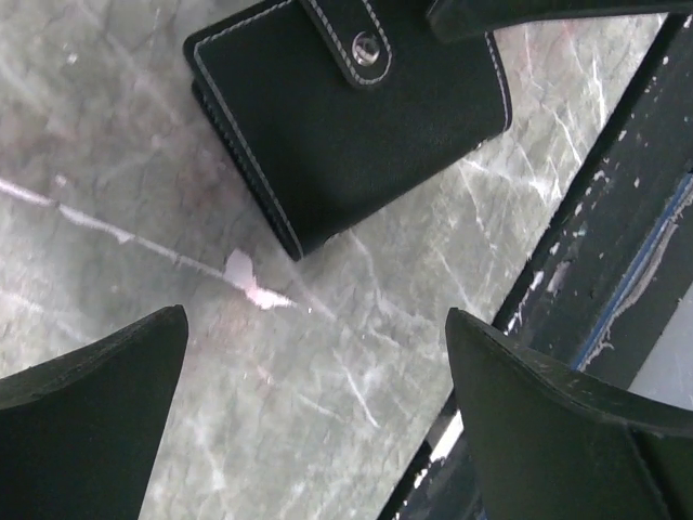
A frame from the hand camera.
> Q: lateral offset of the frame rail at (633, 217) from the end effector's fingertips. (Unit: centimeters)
right 16.7 centimeters
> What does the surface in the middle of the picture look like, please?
Grey, marble-patterned with pale veins
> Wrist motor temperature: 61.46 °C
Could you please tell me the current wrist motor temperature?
61.46 °C
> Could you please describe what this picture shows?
A black wallet-like case with pale stitching and a snap strap lies on a grey marble-patterned surface, with dark gripper fingers in view and a worn black edge on the right.
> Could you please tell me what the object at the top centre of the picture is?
A black wallet-like case
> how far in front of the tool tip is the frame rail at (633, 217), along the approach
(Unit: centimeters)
9.8 centimeters
